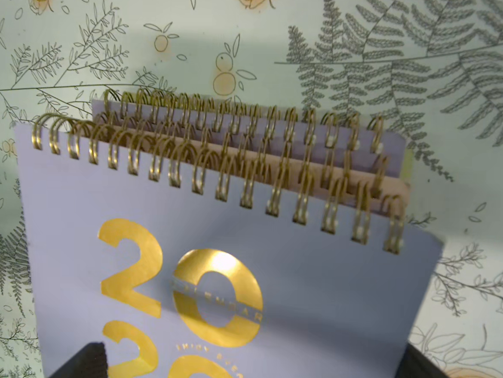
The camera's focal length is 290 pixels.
Question: Quick one: in the hand's frame, is the lilac cover at <343, 293> up or down from the tool line, and how far?
Answer: Nudge it 25 millimeters up.

Question: Along the viewing direction, how far away is the lilac cover at <343, 293>?
Answer: That's 85 millimeters.

Question: Find the left/right offset of the lilac cover at <343, 293> relative to the tips of the gripper.
Answer: It comes to 29 millimeters right.

